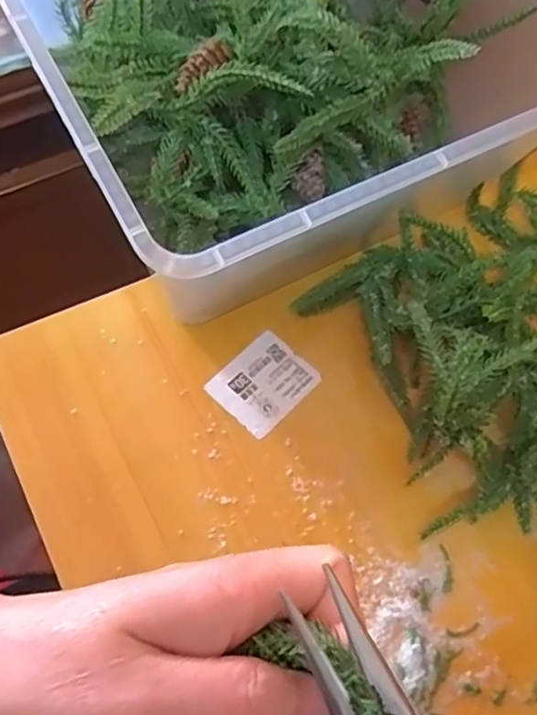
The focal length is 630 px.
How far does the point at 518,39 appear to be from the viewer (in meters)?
0.389

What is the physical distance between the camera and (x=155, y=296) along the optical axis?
41.4cm

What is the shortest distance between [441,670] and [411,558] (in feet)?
0.190

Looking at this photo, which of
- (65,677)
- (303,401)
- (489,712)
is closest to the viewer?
(65,677)

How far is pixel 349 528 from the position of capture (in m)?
0.357

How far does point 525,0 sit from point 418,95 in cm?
7.8

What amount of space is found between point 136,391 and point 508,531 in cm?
23.3

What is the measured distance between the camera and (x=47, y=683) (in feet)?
0.513

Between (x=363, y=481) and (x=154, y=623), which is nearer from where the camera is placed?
(x=154, y=623)

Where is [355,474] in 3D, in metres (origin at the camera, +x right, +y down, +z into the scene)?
(0.051, 0.069, 0.368)

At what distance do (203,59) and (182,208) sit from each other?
0.078m

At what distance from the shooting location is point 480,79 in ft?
1.337

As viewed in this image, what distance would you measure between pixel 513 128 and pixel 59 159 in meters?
0.434

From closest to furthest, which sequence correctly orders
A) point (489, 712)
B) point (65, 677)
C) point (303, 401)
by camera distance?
point (65, 677) < point (489, 712) < point (303, 401)

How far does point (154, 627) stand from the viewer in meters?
0.162

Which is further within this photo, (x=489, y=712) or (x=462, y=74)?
(x=462, y=74)

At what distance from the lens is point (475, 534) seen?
0.358 metres

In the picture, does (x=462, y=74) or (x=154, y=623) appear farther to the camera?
(x=462, y=74)

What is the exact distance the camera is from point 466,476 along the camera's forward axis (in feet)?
1.231

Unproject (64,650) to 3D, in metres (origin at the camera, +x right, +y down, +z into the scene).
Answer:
(-0.052, 0.076, 0.160)

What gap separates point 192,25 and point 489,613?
38.4cm

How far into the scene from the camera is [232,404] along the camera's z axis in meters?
0.386

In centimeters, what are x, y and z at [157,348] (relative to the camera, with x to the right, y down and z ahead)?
(-7.0, -0.6, 39.9)
